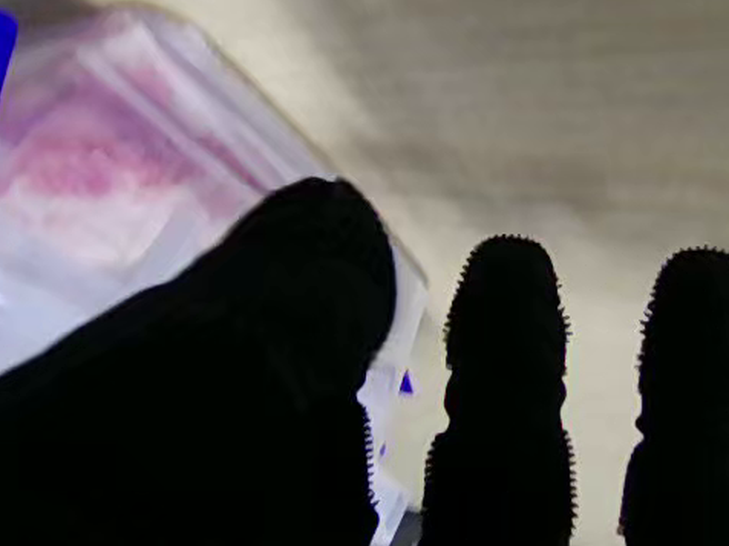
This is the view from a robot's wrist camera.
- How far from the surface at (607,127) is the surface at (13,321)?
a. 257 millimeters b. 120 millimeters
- b.
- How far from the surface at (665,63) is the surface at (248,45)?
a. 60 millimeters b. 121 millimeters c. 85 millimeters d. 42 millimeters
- c.
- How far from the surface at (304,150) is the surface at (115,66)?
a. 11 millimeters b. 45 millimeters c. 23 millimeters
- b.
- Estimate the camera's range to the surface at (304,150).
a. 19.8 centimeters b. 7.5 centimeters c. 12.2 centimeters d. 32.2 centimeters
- a.
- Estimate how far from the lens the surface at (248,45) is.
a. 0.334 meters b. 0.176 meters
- b.
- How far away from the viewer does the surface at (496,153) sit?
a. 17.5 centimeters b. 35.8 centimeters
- a.
